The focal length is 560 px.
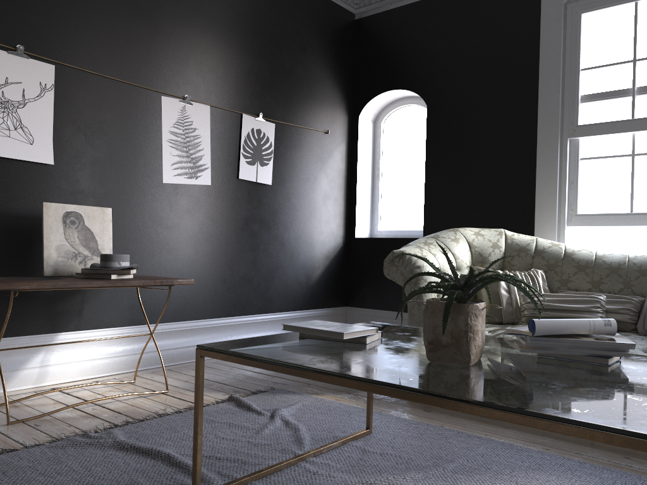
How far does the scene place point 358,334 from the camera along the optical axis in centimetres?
207

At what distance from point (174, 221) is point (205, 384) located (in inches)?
52.8

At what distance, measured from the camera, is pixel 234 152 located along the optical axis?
15.8 ft

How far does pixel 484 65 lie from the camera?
5.16 m

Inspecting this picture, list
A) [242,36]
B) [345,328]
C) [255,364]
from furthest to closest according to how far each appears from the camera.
[242,36] > [345,328] > [255,364]

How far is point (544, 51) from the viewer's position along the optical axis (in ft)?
15.4

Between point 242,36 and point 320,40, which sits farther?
point 320,40

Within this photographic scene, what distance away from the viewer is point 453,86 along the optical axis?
5.36 metres

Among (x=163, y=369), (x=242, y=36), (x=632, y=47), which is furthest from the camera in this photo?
(x=242, y=36)

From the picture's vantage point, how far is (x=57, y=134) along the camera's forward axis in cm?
365

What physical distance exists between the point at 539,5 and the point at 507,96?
799mm

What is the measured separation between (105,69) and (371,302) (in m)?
3.38

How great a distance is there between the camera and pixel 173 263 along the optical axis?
4368mm

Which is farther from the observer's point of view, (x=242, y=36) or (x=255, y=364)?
(x=242, y=36)

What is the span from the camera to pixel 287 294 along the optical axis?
212 inches

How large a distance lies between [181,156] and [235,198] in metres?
0.64

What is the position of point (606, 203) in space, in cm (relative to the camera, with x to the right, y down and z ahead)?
(226, -40, 447)

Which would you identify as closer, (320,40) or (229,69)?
(229,69)

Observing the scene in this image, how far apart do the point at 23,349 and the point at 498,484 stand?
2.89m

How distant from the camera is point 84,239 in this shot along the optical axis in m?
3.49

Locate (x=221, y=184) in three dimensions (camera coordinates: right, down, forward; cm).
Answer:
(-86, -58, 472)

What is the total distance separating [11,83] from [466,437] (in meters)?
3.33

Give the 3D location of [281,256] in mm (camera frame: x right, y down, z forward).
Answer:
(-398, 29, 5309)
